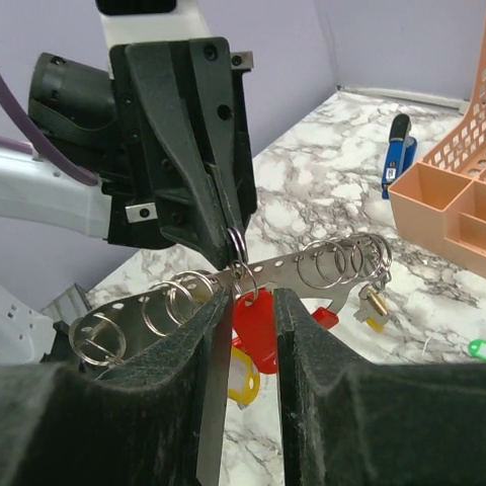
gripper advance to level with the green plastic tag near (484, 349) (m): 0.099
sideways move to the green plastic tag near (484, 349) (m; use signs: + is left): -0.238
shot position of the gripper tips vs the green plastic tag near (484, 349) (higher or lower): higher
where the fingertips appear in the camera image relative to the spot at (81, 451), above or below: above
